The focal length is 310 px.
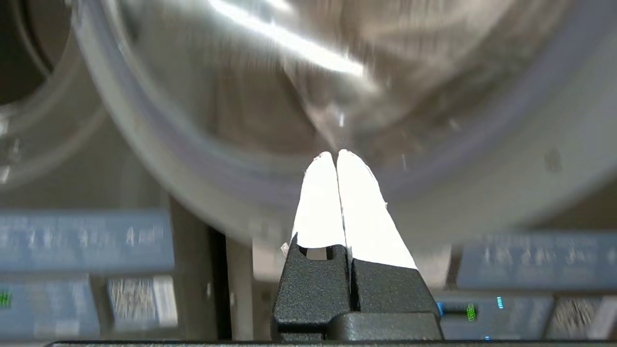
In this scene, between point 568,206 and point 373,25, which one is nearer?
point 373,25

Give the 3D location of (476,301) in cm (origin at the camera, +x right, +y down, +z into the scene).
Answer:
(25.4, 19.4, 47.3)

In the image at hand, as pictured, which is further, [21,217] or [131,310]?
[131,310]

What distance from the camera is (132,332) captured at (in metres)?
0.51

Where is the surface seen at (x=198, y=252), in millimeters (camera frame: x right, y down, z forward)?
(-175, 124, 496)

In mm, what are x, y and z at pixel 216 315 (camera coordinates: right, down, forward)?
(-166, 254, 559)

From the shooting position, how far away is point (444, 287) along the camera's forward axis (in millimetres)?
460

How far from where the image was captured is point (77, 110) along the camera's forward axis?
15.85 inches

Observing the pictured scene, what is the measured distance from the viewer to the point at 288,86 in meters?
0.37

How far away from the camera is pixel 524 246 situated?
444 millimetres

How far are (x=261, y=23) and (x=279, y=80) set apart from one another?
0.06m

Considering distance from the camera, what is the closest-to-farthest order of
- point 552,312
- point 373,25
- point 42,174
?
point 373,25, point 42,174, point 552,312

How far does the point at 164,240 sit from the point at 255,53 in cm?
30.1

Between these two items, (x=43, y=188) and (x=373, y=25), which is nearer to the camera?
(x=373, y=25)

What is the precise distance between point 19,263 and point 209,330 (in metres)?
0.30

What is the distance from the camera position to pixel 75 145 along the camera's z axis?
0.41 metres

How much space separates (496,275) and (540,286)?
0.08 m

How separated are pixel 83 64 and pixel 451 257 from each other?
1.802 ft

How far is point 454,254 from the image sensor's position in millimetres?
441

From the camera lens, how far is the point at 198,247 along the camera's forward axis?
0.49m

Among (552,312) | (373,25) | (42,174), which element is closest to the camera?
(373,25)

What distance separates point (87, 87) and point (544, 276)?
692 millimetres

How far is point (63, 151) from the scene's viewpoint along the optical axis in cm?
41.0
